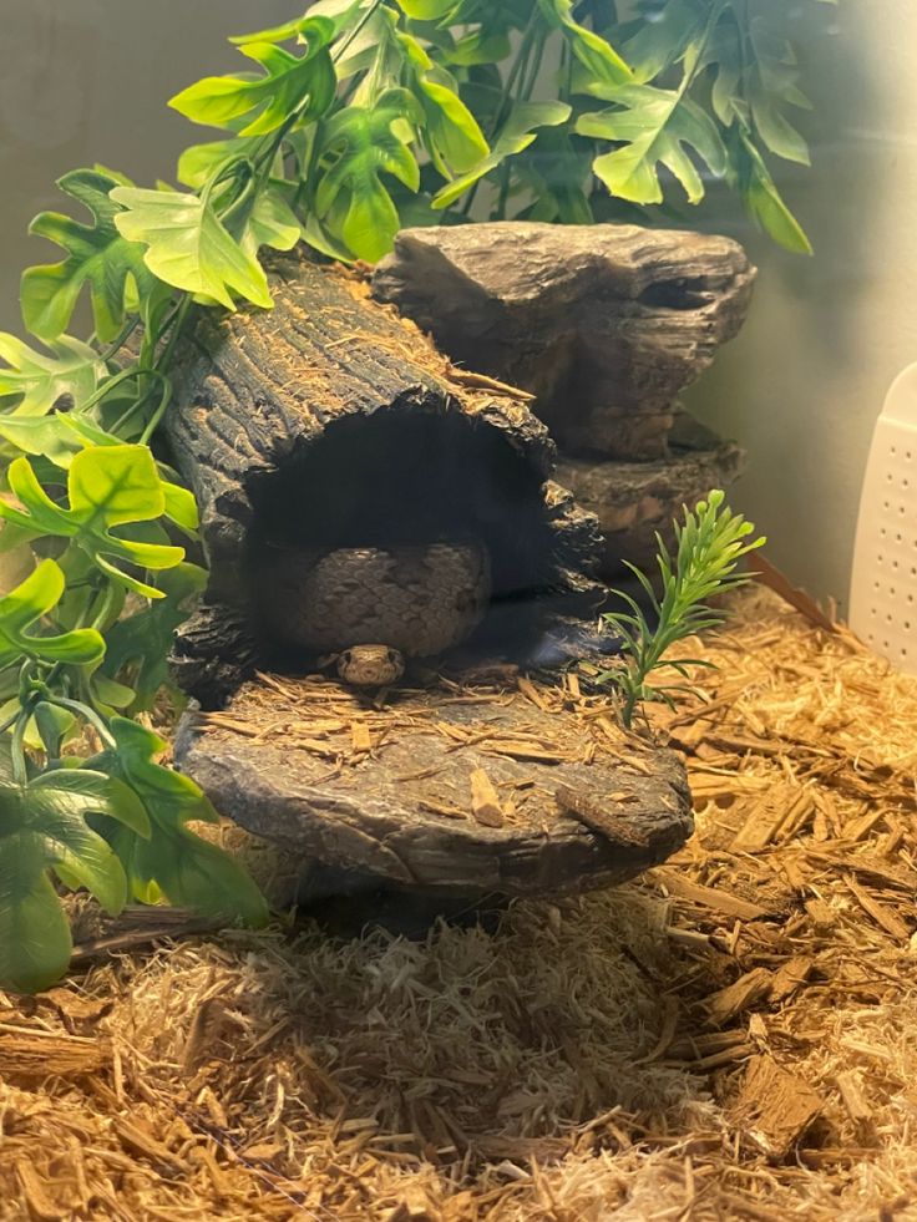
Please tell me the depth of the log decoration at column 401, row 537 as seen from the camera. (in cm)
About 59.7 cm.
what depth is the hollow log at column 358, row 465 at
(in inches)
About 23.3 in.
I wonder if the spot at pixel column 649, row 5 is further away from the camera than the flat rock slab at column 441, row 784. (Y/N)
Y.
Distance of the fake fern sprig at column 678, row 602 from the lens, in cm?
About 57.8 cm.
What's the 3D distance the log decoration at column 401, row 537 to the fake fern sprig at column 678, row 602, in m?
About 0.096 m.
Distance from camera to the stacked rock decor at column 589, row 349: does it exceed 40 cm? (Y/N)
Y.
